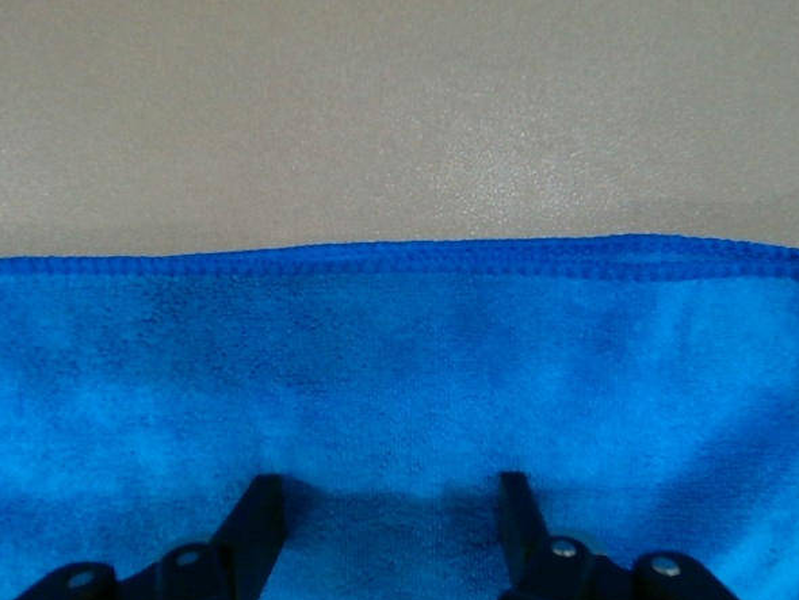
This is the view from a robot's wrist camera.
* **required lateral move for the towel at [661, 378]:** right
